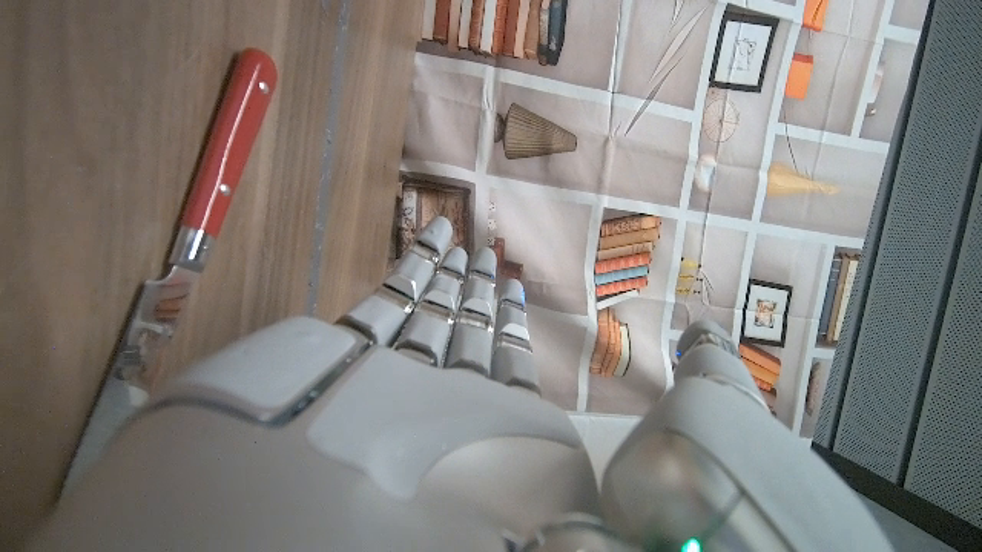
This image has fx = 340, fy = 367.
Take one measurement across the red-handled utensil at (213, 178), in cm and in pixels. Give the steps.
Physical size ≈ 14.4 cm
Edges: (131, 380), (265, 54)
Apparent size = √((265 − 131)² + (380 − 54)²) = 352 px
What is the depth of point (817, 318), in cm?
65.8
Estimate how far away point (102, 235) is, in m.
0.115
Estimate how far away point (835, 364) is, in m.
1.241
